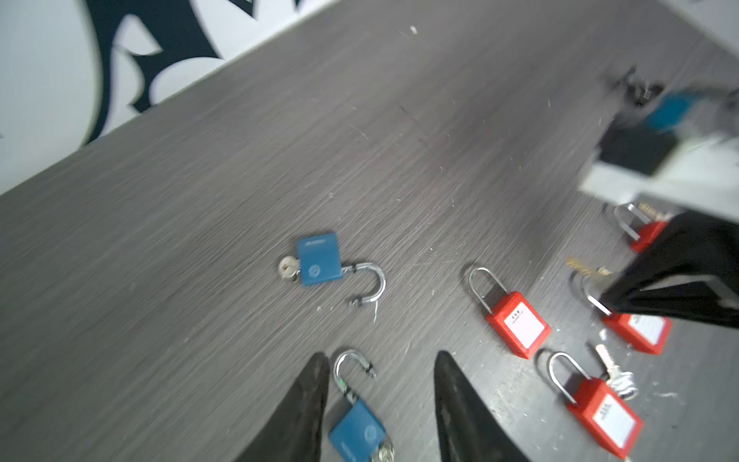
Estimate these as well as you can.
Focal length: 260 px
**Question:** In this picture, how far from the camera is pixel 548,99? I need it in inches.
**Answer:** ~14.1 inches.

**Question:** Straight-line distance, pixel 216,256 to pixel 545,372? I need it in inches.
**Answer:** ~13.8 inches.

**Question:** What depth would a depth sensor at the camera report for pixel 507,266? I need it in inches.
**Answer:** ~11.2 inches.

**Question:** Tell me if pixel 178,422 is beyond 5.7 inches from the camera. Answer yes or no.
**Answer:** Yes.

**Question:** Say the depth of pixel 545,372. I need it in inches.
**Answer:** ~10.1 inches.

**Question:** How far off is pixel 226,152 from whoever took this picture? I need it in inches.
**Answer:** ~11.8 inches.

**Question:** How far away does pixel 109,148 sit from the point where this was shot? I need it in inches.
**Answer:** ~11.4 inches.

